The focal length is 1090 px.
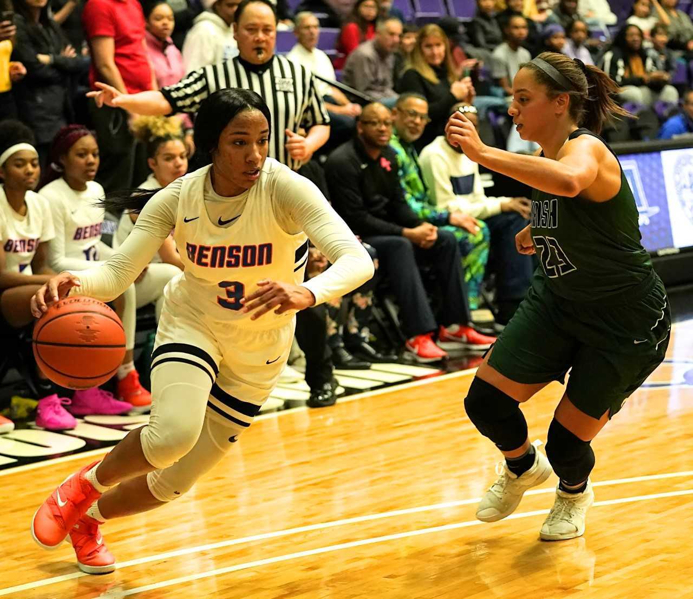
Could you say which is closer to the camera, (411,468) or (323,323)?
(411,468)

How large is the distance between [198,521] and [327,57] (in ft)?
21.5

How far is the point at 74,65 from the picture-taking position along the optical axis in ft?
26.1

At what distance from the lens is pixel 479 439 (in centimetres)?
588

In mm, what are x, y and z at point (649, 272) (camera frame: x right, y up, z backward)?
(1128, 99, -4047)

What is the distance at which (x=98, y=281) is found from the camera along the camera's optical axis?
12.5ft

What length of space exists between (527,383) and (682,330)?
510 cm

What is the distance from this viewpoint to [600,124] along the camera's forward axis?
412 cm

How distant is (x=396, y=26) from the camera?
10242 mm

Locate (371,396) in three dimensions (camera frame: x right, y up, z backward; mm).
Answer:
(164, -632, -7102)

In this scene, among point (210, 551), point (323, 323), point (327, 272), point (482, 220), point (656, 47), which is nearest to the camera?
point (327, 272)

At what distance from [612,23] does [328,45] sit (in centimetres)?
577

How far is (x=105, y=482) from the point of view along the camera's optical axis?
12.8 feet

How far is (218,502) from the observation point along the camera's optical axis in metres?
4.95

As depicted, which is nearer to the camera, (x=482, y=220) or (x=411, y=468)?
(x=411, y=468)

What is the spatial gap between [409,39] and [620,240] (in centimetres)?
722

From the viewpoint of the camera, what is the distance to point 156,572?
4.04 meters

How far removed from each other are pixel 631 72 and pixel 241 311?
1066cm

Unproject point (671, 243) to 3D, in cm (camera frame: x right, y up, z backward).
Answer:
(301, 52, -1009)

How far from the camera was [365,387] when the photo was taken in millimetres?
7309

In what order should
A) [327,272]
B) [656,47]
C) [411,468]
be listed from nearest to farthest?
[327,272] < [411,468] < [656,47]

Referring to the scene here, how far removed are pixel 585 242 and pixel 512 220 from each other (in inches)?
198

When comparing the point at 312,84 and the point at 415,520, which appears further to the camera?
the point at 312,84
